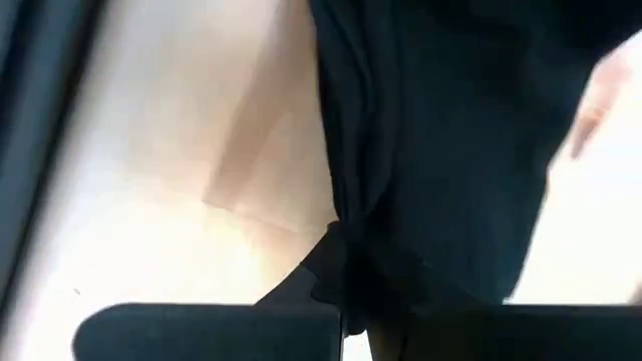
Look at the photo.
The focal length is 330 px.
- more distant: point (523, 217) or point (172, 200): Point (523, 217).
- viewer distance to the napkin at (349, 226): 0.102 meters.
- point (403, 119) z distance from camera: 0.139 meters.
- camera range gap point (233, 251) over point (115, 154): 0.023 meters.
- 3D dist the napkin at (349, 226) to point (523, 217): 0.124 meters.
- nearer of point (431, 34) and point (123, 68): Point (123, 68).
- 3D distance between point (172, 200) and point (233, 251): 0.034 meters.
